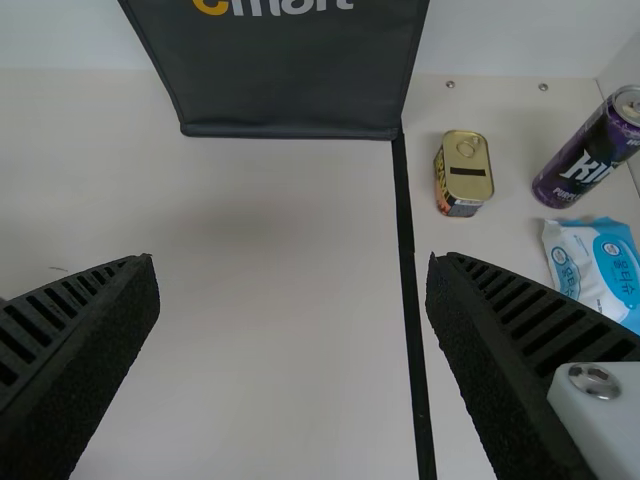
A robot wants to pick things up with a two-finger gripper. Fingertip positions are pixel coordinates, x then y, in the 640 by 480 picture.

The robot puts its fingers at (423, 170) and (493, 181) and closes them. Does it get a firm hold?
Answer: Yes

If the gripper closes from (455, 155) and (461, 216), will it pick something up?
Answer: No

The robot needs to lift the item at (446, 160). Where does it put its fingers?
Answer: [[427, 166], [490, 204]]

